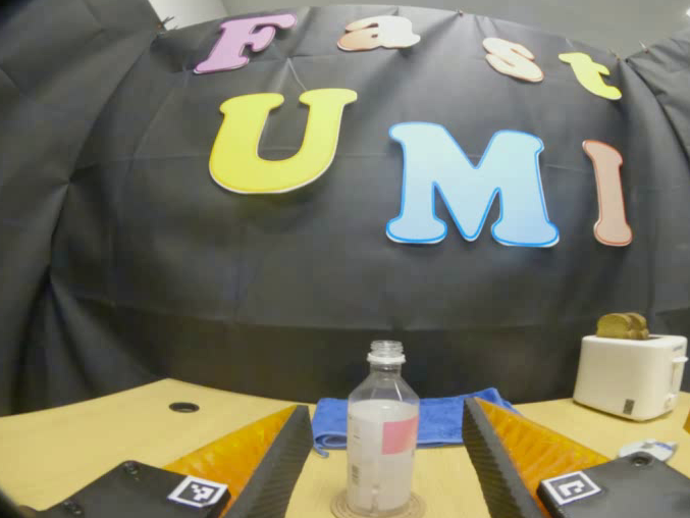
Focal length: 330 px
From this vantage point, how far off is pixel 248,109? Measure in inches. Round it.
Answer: Pixel 248,109 sits about 27 in away.
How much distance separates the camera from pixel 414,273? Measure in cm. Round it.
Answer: Estimated at 60 cm.
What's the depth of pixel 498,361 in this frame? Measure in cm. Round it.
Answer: About 57 cm from the camera.
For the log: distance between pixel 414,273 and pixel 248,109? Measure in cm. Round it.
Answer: Approximately 59 cm.
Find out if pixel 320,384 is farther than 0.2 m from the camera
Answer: yes
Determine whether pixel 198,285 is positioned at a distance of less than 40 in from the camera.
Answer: yes
